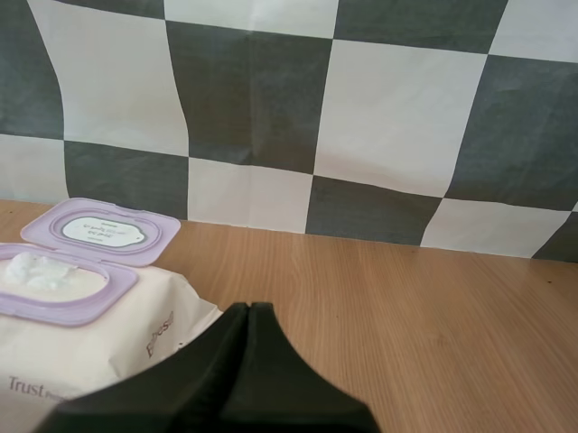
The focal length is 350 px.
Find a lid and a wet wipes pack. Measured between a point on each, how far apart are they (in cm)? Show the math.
Lid: at (95, 230), depth: about 28.2 cm
Wet wipes pack: at (91, 315), depth: about 19.7 cm
Difference across the image: about 6.5 cm
Depth difference = 28.2 - 19.7 = 8.5 cm
Distance = sqrt(difference across the image^2 + depth difference^2) = sqrt(6.5^2 + 8.5^2) = 10.7 cm
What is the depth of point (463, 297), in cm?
37.5
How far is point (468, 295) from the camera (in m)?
0.379
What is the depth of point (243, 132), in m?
0.390
